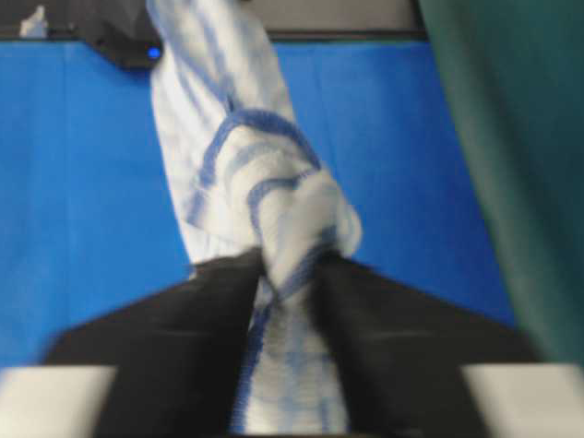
Depth estimate for the spot at pixel <421, 117>, please.
(1) 38.8 cm
(2) 58.3 cm
2
Checking: how far is the spot at pixel <104, 331> from my camera right now?
(1) 8.7 cm
(2) 4.4 cm
(3) 17.2 cm
1
How much distance separates the camera from the spot at pixel <163, 211>?
(1) 386.2 cm
(2) 197.4 cm
(3) 51.6 cm
(4) 100.9 cm
3
